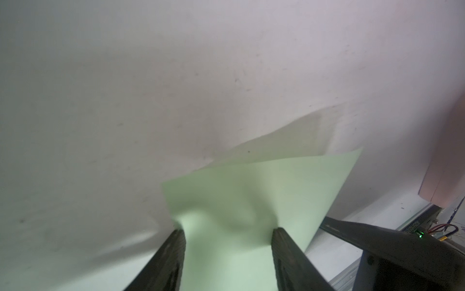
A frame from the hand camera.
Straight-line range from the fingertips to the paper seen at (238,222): 16 millimeters.
